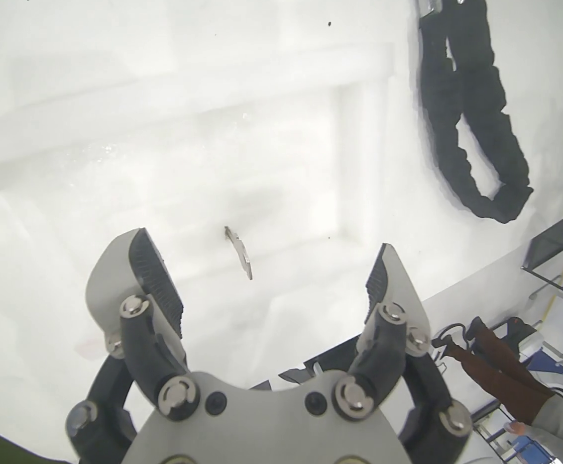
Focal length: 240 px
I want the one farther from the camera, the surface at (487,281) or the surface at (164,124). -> The surface at (487,281)
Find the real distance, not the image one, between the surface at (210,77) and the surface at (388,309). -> Roughly 16.6 cm
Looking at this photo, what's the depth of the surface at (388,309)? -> Roughly 8.8 cm
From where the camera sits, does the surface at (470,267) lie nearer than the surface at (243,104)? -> No
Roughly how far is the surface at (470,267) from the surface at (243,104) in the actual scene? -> Roughly 39.3 cm
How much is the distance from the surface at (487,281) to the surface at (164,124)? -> Roughly 316.8 cm
